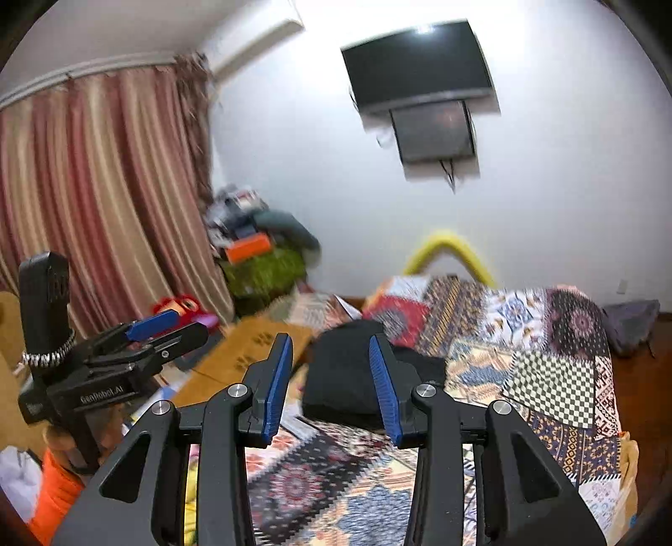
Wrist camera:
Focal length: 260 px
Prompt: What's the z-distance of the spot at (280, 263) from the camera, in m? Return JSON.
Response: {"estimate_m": 1.69}

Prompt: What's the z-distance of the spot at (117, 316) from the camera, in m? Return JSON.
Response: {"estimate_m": 1.22}

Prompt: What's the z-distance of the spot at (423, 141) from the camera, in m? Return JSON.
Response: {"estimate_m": 1.08}

